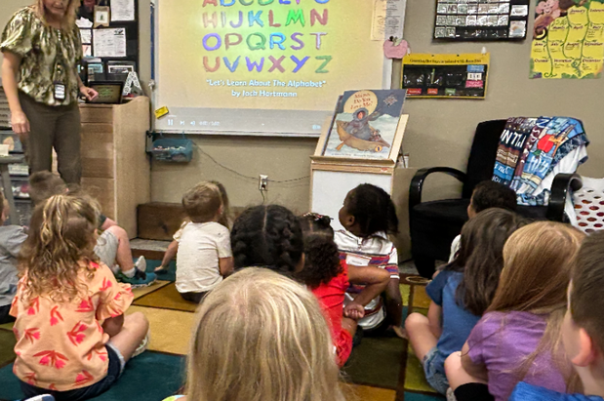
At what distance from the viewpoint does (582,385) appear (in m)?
0.76

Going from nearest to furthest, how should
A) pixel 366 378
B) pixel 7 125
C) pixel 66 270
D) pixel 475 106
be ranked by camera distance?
pixel 66 270 < pixel 366 378 < pixel 475 106 < pixel 7 125

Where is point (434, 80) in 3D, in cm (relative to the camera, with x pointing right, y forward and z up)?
(83, 300, 75)

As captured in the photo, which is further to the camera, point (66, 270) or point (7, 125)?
point (7, 125)

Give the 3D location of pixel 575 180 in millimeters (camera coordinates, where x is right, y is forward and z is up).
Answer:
(1285, 2259, 92)

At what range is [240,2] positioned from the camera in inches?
127

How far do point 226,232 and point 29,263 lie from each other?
0.88 metres

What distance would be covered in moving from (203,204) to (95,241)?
2.23 ft

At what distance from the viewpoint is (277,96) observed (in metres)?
3.27

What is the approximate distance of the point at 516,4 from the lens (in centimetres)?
283

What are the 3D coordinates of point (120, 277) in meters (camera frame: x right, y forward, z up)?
(-0.87, 2.31, -0.37)

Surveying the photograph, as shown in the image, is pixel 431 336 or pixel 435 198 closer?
pixel 431 336

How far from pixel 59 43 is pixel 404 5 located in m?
2.00

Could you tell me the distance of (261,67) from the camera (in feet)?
10.7

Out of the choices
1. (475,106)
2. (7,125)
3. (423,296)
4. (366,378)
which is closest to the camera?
(366,378)

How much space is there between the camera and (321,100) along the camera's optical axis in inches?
126

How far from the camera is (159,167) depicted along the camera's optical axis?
354cm

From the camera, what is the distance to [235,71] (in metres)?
3.33

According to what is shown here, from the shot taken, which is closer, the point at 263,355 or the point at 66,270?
the point at 263,355

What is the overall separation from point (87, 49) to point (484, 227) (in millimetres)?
3334

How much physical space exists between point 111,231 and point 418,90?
200 centimetres

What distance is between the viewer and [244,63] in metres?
3.30

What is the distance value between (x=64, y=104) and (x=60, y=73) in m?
0.16
